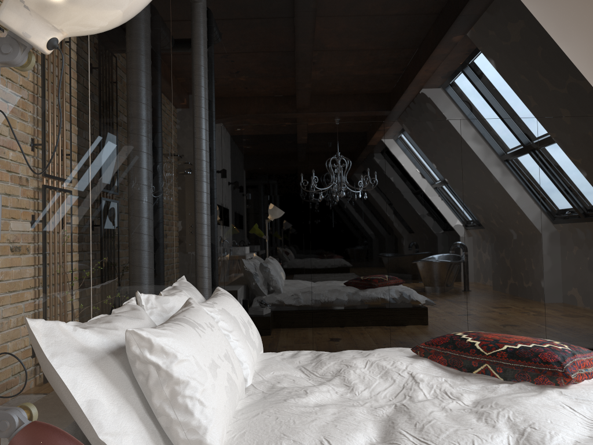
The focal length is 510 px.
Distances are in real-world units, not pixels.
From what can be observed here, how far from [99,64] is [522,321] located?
3.82 meters

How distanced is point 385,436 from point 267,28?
3.77 metres

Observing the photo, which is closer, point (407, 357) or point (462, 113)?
point (407, 357)

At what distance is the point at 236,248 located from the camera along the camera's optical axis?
14.5 ft

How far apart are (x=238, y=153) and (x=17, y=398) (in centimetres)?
313

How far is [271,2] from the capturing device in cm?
448

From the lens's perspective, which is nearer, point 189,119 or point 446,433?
point 446,433

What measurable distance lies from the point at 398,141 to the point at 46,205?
327 cm

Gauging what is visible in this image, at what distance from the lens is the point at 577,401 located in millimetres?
1815

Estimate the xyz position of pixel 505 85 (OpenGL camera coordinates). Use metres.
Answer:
(1.81, 1.19, -4.45)

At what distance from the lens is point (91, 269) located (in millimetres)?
2109

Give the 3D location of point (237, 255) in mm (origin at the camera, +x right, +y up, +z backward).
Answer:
(-509, -286, -4406)

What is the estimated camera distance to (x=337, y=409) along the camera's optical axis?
69.5 inches

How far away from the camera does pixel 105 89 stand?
2313mm

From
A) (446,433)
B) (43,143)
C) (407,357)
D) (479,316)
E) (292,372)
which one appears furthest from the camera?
(479,316)

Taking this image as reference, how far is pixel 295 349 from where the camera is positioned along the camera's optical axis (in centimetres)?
438

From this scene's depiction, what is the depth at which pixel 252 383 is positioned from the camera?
210 centimetres

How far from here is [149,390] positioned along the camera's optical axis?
133cm

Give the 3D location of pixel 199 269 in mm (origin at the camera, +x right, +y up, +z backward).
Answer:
(-786, -378, -4160)

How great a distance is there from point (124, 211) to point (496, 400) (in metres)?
1.83

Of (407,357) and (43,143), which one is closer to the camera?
(43,143)

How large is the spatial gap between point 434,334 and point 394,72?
2.27m

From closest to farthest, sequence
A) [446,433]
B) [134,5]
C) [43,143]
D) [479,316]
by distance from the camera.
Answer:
[134,5], [446,433], [43,143], [479,316]
